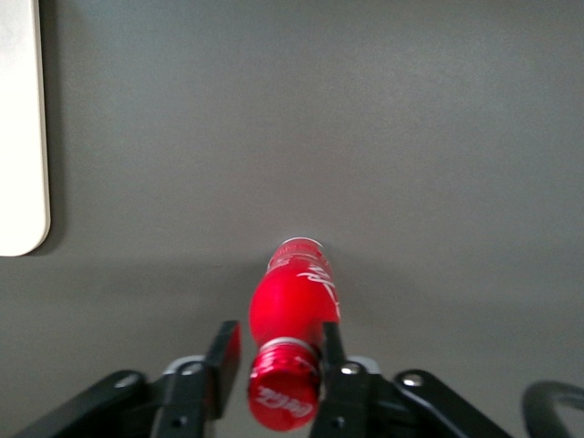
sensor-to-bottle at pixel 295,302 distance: 17 cm
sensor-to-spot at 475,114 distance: 29 cm
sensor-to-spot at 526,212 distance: 29 cm
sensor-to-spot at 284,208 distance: 30 cm
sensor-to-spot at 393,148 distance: 29 cm
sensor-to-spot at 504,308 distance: 31 cm
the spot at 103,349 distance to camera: 32 cm
